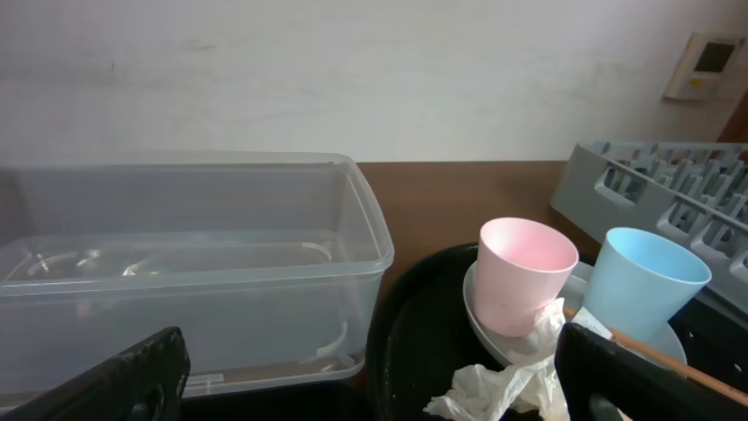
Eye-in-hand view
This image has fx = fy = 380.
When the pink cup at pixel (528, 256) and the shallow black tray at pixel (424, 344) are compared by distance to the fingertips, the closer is the shallow black tray.
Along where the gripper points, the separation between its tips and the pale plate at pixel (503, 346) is 16 centimeters.
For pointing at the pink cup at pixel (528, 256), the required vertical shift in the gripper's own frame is down.
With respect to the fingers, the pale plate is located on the right.
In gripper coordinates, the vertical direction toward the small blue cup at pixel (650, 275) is down.
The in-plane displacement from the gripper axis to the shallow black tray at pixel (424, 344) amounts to 4 centimeters right and 17 centimeters down.
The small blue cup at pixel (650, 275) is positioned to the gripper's right.
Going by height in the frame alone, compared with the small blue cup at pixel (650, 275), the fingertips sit lower.
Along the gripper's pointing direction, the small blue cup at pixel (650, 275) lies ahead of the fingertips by 17 centimeters.
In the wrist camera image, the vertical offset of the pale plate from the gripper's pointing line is 17 centimeters down.
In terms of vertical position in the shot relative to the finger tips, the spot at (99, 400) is further down.
